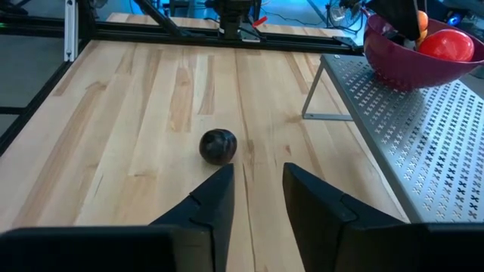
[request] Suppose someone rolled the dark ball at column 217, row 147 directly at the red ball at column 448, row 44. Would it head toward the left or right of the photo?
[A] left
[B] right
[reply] B
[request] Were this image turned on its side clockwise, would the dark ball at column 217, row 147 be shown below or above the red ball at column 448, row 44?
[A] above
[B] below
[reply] A
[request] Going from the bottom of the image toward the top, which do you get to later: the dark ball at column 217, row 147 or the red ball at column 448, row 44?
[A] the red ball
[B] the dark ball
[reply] A
